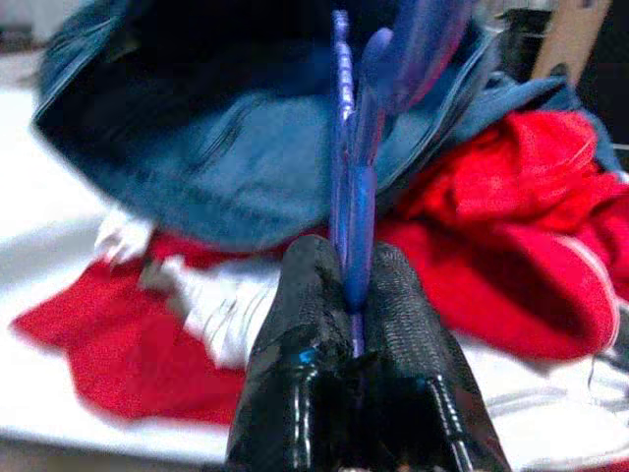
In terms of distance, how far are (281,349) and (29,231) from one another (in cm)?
40.7

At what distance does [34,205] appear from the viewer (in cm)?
41.2

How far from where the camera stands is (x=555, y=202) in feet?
0.688

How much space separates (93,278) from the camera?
310 millimetres

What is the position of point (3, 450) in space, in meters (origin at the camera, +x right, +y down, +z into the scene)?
(-0.160, 0.111, 0.204)

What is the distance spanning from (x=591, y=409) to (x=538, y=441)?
33 mm

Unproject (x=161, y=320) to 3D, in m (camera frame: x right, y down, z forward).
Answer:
(-0.105, 0.059, 0.269)

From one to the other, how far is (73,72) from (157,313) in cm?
16.0

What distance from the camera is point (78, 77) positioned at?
9.80 inches

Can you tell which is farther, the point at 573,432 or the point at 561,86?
the point at 561,86

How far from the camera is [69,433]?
0.206 m

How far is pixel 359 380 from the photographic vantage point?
0.061 metres

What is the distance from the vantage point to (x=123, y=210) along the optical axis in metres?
0.285

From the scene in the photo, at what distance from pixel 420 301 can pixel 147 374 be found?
0.703 feet

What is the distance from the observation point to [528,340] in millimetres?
202

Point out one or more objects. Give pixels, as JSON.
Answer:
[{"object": "blue hanger", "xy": [351, 187]}]

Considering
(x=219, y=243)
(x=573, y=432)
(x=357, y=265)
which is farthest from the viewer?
(x=219, y=243)

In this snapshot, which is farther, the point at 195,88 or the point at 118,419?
the point at 195,88
